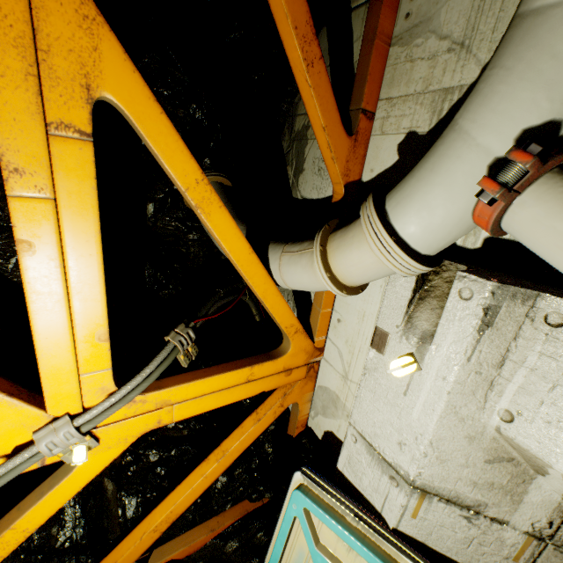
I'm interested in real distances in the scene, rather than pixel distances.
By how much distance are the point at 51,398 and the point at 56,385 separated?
0.11m

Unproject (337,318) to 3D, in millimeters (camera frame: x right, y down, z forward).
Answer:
(624, 417, 3143)

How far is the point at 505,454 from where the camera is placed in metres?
1.75

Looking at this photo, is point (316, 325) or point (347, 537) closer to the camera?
point (347, 537)

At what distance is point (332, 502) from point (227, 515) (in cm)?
217

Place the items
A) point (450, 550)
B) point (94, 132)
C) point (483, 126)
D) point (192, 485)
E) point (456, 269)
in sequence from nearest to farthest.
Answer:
point (483, 126)
point (456, 269)
point (450, 550)
point (94, 132)
point (192, 485)

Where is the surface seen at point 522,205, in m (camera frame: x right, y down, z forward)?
(1.07, -0.34, 1.25)

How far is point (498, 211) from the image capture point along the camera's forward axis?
128 cm

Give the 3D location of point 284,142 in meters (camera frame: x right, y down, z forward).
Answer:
(0.04, -1.83, 3.72)

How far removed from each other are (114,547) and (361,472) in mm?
3014

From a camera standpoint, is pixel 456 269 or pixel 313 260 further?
pixel 313 260

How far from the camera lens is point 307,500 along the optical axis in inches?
90.0

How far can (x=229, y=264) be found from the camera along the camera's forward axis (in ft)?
13.9

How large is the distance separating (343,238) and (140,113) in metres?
1.46

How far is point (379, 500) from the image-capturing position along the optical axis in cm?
228

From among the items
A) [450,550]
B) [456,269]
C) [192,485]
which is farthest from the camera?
[192,485]

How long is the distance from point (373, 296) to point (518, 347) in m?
1.25

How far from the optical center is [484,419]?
172cm

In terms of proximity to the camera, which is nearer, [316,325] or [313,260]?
[313,260]

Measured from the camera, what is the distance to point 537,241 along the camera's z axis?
1.25m

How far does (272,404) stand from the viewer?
3275 mm

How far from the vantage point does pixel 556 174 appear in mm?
1178

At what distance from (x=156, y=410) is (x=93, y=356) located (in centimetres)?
76
